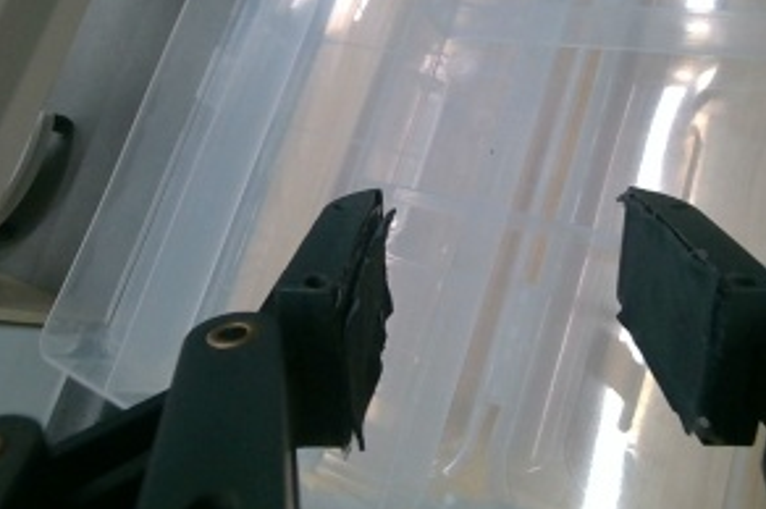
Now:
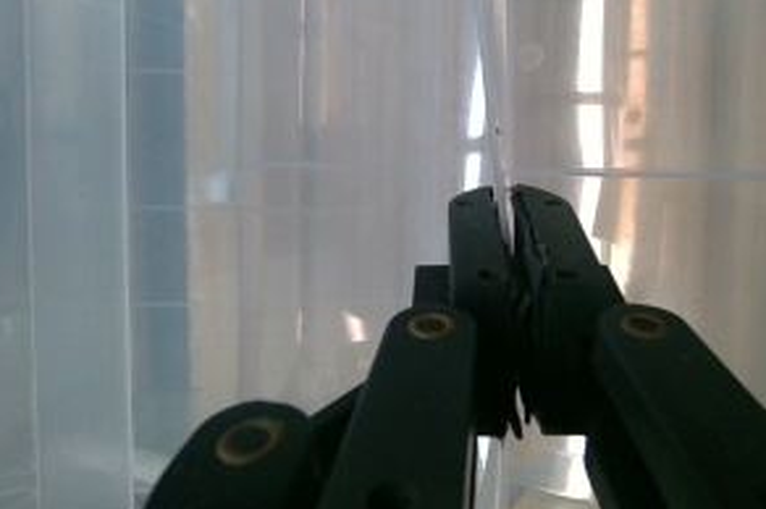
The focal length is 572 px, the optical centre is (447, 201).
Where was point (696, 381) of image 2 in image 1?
on the gripper
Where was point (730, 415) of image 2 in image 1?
on the gripper
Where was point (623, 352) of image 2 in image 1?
on the gripper
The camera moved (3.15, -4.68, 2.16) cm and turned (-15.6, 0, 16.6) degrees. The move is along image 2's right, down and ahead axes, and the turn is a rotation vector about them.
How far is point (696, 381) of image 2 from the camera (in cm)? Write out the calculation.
In image 1: it moves with the camera, so can't triangulate
Depth: about 6.4 cm
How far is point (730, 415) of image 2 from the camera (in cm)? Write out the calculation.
In image 1: it moves with the camera, so can't triangulate
Depth: about 5.8 cm
